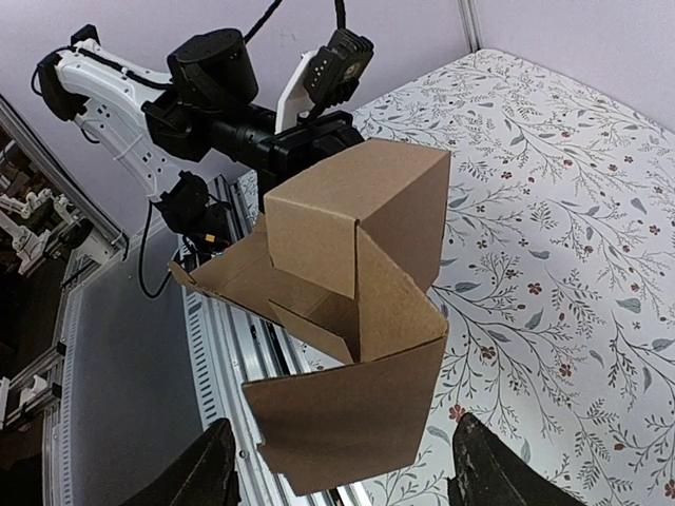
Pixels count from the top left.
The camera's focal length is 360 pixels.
farther from camera: point [175, 318] or point [425, 157]?
=> point [175, 318]
How much farther from the camera is point [33, 353] than point [245, 85]? I need it in centimetres. No need to be exact. Number only.
=> 43
Depth estimate for point [411, 249], please. I need it in centimetres. No need to be exact. Number only.
=> 20
